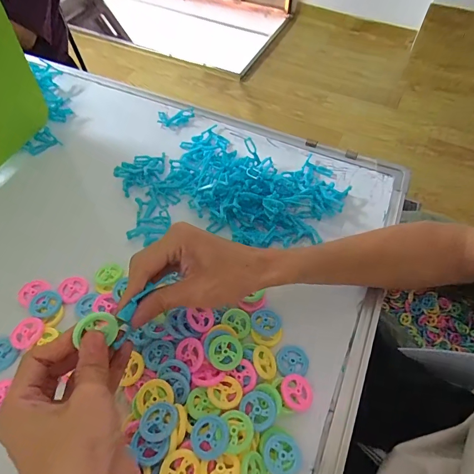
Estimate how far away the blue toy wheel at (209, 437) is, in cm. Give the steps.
Edge pixels: (209, 414), (209, 460)
Real size ≈ 3.5 cm
Size in pixels = 460 - 414 = 46 px
Focal length ≈ 340 px
Distance from the camera = focal length · real size / size in pixels = 340 · 3.5 / 46 = 25.9 cm
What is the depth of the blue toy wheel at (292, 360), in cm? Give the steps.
Edge pixels: (276, 361), (309, 361)
Real size ≈ 3.1 cm
Size in pixels = 309 - 276 = 33 px
Distance from the camera = focal length · real size / size in pixels = 340 · 3.1 / 33 = 31.9 cm
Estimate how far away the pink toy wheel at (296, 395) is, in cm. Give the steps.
Edge pixels: (296, 374), (296, 411)
Real size ≈ 3.3 cm
Size in pixels = 411 - 374 = 37 px
Distance from the camera = focal length · real size / size in pixels = 340 · 3.3 / 37 = 30.3 cm
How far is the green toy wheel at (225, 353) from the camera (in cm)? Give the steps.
Edge pixels: (225, 334), (225, 371)
Real size ≈ 3.3 cm
Size in pixels = 371 - 334 = 37 px
Distance from the camera = focal length · real size / size in pixels = 340 · 3.3 / 37 = 30.3 cm
